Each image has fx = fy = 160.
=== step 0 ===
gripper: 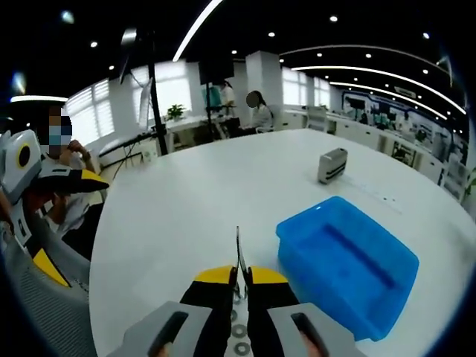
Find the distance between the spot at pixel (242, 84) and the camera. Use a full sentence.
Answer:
From where the picture was taken, the spot at pixel (242, 84) is about 384.4 centimeters away.
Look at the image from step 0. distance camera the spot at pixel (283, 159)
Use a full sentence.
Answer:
Along the camera's viewing axis, the spot at pixel (283, 159) is 46.7 centimeters out.
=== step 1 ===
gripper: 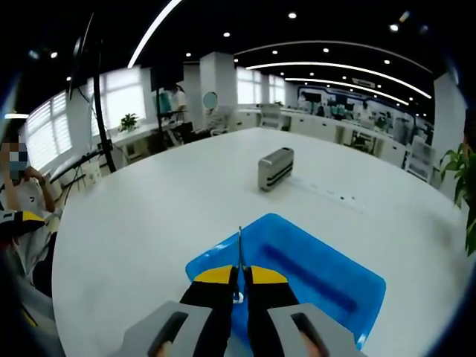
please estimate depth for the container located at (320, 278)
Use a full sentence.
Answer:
From the look of it, the container located at (320, 278) is 14.5 centimeters from the camera.
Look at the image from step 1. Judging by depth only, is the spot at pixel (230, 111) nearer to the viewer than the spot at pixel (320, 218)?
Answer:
No.
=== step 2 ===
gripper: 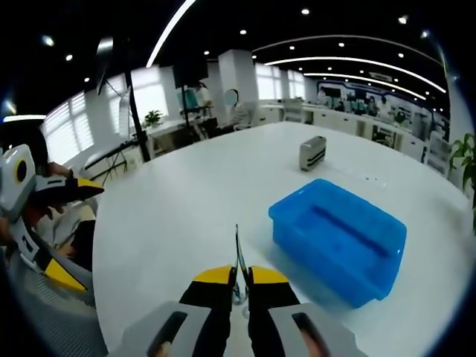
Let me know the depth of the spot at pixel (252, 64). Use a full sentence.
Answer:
The spot at pixel (252, 64) is at a depth of 320.7 centimeters.
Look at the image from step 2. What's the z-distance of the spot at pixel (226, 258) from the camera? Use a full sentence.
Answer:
From where the picture was taken, the spot at pixel (226, 258) is about 18.7 centimeters away.
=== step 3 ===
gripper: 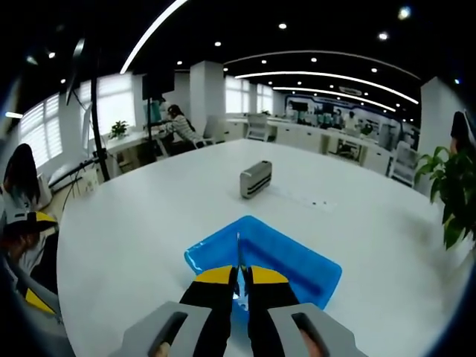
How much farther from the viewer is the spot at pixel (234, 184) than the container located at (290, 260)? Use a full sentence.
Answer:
Relative to the camera, the spot at pixel (234, 184) is deeper than the container located at (290, 260) by 25.2 centimeters.
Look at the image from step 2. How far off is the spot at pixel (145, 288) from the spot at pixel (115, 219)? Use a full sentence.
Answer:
The direct distance between the spot at pixel (115, 219) and the spot at pixel (145, 288) works out to 20.8 centimeters.
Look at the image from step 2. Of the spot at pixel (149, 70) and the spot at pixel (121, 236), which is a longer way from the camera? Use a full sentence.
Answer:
Given the spot at pixel (149, 70) and the spot at pixel (121, 236), the farther one from the lens is the spot at pixel (149, 70).
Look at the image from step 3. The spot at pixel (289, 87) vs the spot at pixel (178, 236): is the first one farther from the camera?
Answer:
Yes.
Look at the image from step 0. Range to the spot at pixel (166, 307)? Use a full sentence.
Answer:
Seen from the camera, the spot at pixel (166, 307) lies at a depth of 4.8 centimeters.
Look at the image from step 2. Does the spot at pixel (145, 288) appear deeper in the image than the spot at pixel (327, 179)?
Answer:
No.
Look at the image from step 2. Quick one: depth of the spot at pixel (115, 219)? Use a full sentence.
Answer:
Relative to the camera, the spot at pixel (115, 219) sits at a depth of 26.5 centimeters.
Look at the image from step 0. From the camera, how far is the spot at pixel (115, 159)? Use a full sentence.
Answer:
Seen from the camera, the spot at pixel (115, 159) lies at a depth of 282.4 centimeters.
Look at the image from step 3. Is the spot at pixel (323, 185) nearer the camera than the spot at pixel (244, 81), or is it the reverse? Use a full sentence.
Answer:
Of the spot at pixel (323, 185) and the spot at pixel (244, 81), the shallower in depth is the spot at pixel (323, 185).
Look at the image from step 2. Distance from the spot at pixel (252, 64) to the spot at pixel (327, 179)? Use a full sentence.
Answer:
The Euclidean distance from the spot at pixel (327, 179) to the spot at pixel (252, 64) measures 443.2 centimeters.
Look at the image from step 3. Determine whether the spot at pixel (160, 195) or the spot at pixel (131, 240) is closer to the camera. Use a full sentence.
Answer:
Comparing the spot at pixel (160, 195) with the spot at pixel (131, 240), the nearer to the camera is the spot at pixel (131, 240).
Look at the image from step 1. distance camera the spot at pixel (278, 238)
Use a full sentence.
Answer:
The camera depth at the spot at pixel (278, 238) is 18.3 centimeters.
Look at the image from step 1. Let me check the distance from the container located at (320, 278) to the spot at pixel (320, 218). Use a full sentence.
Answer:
Taking depth into account, the container located at (320, 278) and the spot at pixel (320, 218) are 12.4 centimeters apart.
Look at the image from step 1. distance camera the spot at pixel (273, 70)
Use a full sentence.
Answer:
The range from the camera to the spot at pixel (273, 70) is 461.9 centimeters.
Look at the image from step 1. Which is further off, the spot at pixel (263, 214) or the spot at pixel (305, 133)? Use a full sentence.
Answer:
Of the pair the spot at pixel (263, 214) and the spot at pixel (305, 133), the one farther out is the spot at pixel (305, 133).
